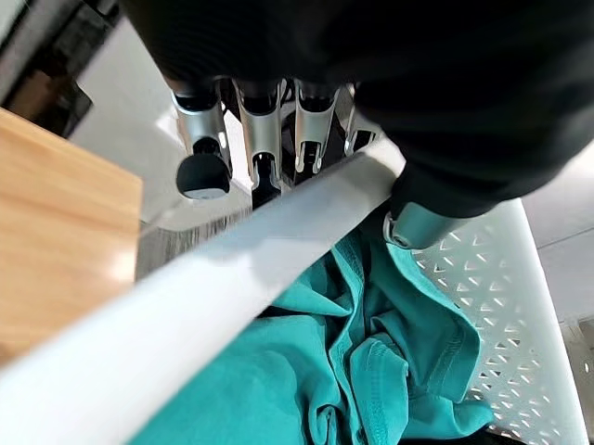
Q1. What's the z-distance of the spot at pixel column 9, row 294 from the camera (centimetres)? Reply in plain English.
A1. Looking through the camera, the spot at pixel column 9, row 294 is about 28.4 cm away.

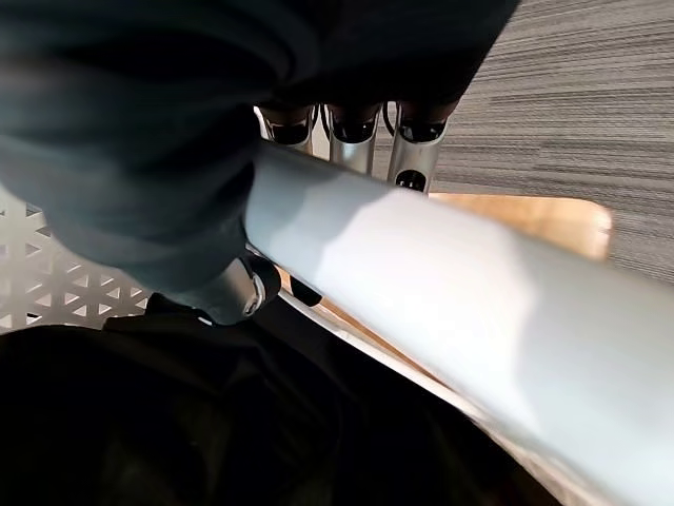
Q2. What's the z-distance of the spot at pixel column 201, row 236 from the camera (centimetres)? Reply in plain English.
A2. Looking through the camera, the spot at pixel column 201, row 236 is about 8.0 cm away.

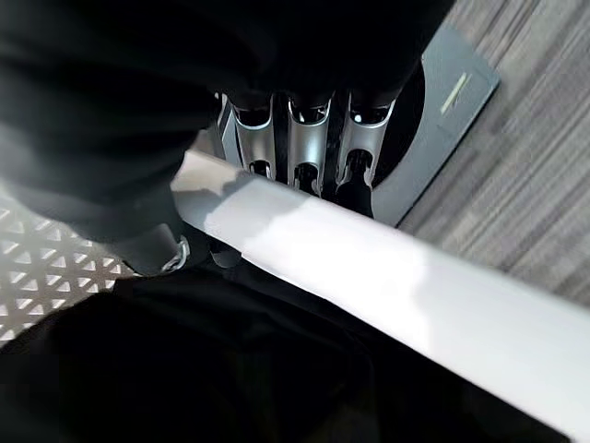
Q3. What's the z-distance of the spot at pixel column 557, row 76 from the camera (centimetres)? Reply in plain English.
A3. Looking through the camera, the spot at pixel column 557, row 76 is about 64.2 cm away.

